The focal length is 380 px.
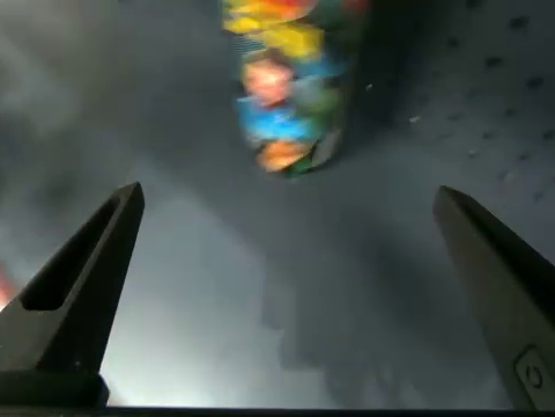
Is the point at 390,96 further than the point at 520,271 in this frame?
Yes

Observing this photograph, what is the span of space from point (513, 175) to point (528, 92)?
66 millimetres

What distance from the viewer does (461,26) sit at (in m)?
0.22

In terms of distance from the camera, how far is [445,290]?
0.905ft

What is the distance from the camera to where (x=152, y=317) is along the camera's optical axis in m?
0.26

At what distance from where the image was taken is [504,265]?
8.8 centimetres

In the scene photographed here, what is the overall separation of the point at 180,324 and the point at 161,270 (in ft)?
0.14

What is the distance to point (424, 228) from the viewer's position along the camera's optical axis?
0.964 feet

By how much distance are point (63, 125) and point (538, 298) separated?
365mm

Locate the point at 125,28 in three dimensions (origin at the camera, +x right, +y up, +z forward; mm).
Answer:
(-159, 187, 385)

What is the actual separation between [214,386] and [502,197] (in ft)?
0.80

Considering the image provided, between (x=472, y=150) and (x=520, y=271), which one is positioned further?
(x=472, y=150)

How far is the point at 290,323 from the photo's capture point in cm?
26.5

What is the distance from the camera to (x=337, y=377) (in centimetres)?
25.2

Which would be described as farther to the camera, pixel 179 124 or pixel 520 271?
pixel 179 124

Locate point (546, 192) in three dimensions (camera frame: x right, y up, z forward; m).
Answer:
(0.179, 0.010, 0.259)

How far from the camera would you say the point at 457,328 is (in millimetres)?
265
